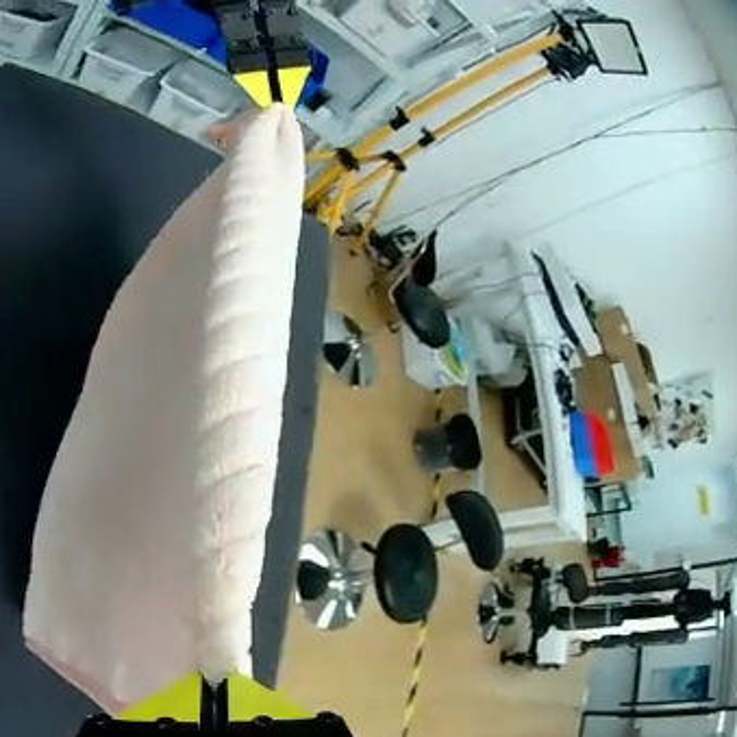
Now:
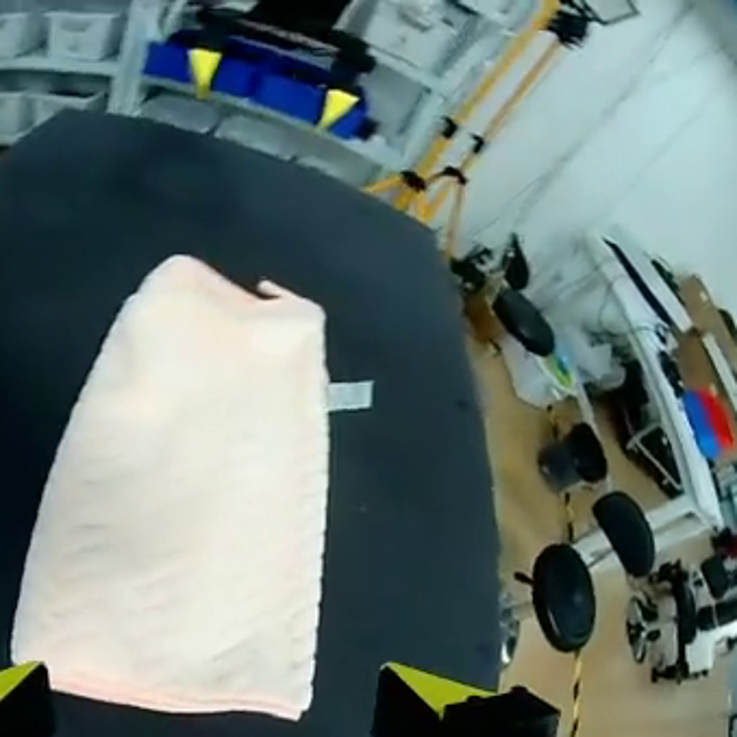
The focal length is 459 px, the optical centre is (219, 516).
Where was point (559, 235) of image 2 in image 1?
[491, 237]
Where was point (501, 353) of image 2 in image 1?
[396, 332]
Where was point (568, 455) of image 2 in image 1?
[444, 440]
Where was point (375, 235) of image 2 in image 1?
hidden
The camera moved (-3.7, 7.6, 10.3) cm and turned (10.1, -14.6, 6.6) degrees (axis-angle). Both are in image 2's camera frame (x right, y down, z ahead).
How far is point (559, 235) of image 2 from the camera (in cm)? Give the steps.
Match in image 1: (491, 237)
Lens distortion: too large to triangulate
Depth ≈ 144.3 cm
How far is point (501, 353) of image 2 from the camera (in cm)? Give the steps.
Match in image 1: (396, 332)
Lens distortion: too large to triangulate
Depth ≈ 167.1 cm
